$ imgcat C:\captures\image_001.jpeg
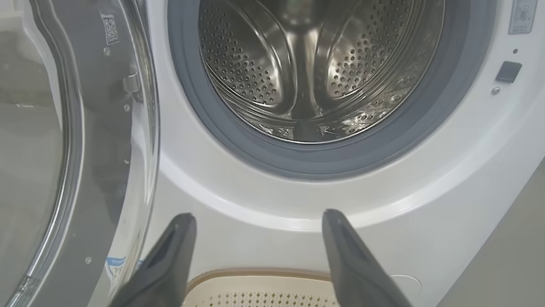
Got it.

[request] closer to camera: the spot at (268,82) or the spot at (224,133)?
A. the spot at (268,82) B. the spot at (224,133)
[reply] B
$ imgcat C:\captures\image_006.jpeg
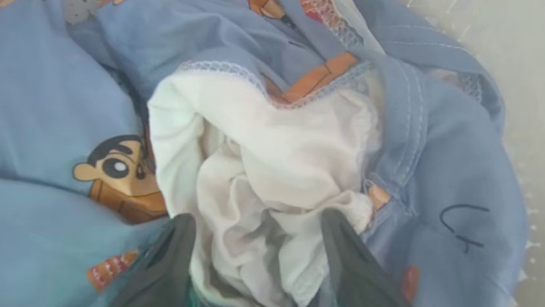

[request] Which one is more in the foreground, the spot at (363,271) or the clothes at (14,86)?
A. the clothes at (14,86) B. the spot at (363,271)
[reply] B
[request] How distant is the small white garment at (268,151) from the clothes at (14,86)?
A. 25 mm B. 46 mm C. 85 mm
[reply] C
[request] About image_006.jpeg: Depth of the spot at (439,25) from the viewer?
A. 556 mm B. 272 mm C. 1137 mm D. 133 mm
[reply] D
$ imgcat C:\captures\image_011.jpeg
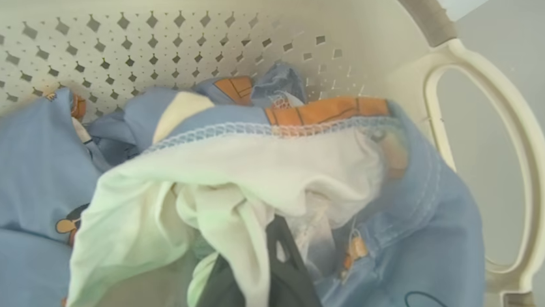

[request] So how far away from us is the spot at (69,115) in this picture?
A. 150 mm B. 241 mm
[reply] A
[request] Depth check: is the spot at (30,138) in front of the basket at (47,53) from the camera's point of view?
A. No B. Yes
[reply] A
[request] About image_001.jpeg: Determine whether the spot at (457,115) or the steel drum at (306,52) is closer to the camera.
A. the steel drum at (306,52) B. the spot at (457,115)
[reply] B
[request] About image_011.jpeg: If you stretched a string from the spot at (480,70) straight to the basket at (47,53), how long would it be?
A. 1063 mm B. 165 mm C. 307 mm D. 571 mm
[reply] B
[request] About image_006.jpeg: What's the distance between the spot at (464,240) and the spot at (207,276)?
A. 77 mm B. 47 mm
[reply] A
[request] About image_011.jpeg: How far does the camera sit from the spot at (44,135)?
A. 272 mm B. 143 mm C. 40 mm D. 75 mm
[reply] B
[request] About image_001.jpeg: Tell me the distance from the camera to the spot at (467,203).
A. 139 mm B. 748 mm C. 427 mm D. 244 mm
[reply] C
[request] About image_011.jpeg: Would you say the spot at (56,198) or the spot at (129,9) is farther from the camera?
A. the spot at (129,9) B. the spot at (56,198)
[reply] B
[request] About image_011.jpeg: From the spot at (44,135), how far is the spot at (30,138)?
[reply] 6 mm
